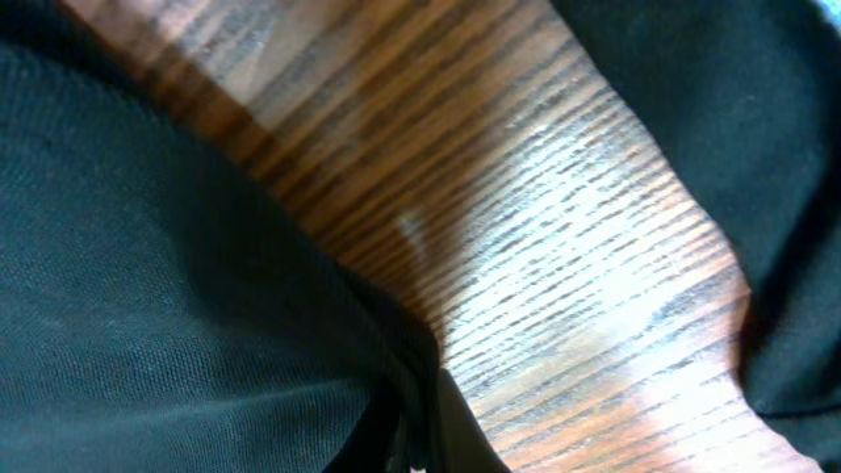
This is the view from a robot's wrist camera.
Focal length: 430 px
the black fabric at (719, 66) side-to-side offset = 4.4 centimetres to the right.
